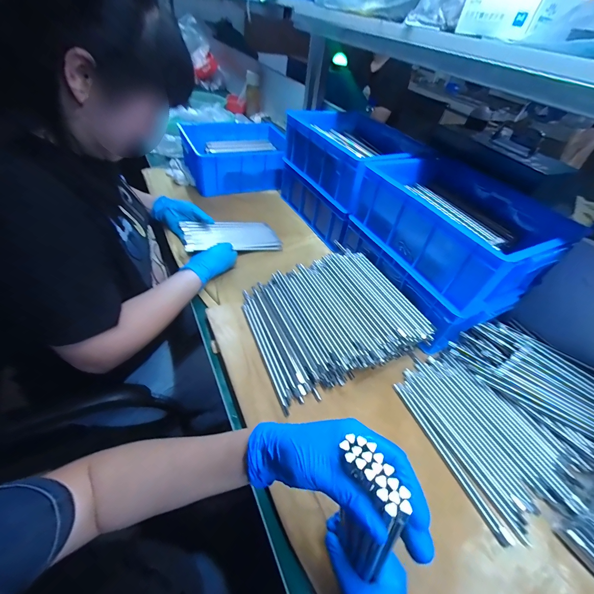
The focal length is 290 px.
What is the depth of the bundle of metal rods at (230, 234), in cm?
72.4
